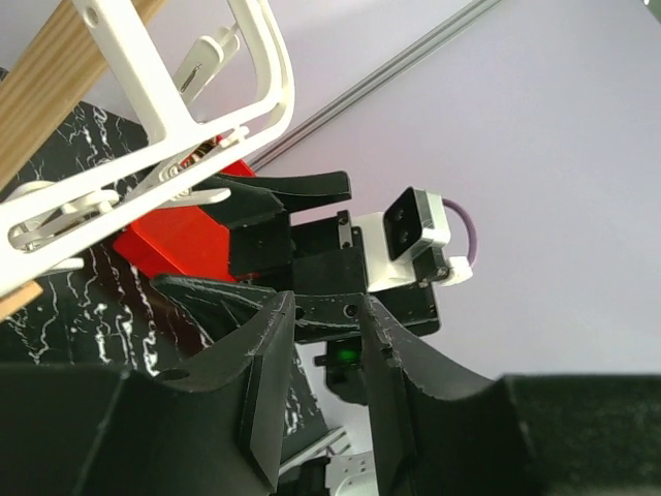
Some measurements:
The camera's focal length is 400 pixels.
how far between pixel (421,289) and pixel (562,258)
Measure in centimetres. 61.2 cm.
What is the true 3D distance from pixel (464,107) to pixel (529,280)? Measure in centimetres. 41.1 cm.
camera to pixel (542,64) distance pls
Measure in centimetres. 84.7 cm.
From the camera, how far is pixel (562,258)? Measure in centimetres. 79.7 cm.
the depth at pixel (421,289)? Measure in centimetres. 32.4 cm.
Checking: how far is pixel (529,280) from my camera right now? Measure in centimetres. 82.0 cm.
